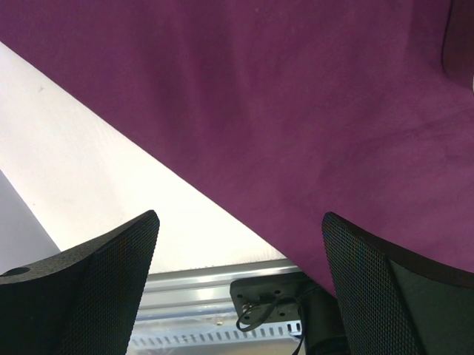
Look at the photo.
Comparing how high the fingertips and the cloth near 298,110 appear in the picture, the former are lower.
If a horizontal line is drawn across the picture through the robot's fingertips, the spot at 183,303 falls below it.
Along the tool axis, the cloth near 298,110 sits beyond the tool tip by 3.7 inches.
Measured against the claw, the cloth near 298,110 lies right.
